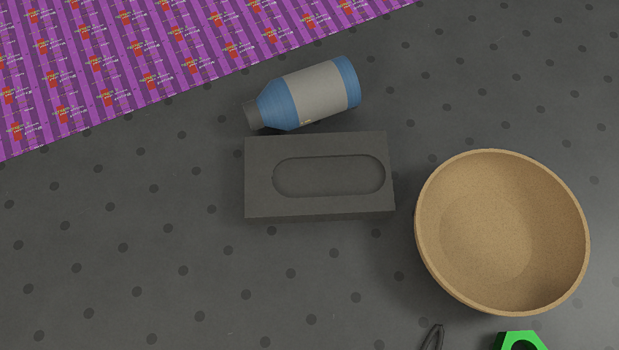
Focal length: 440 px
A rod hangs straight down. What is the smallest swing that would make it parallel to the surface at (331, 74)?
Approximately 86 degrees
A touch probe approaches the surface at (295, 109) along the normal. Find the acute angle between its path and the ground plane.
Approximately 41 degrees
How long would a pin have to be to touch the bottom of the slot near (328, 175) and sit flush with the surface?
Approximately 0.005 m
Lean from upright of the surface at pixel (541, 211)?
Approximately 52 degrees
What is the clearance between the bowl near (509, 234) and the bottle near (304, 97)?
Approximately 0.105 m
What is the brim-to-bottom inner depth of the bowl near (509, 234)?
Approximately 0.039 m
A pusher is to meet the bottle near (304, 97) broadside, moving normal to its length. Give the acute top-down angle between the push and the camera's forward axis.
Approximately 22 degrees
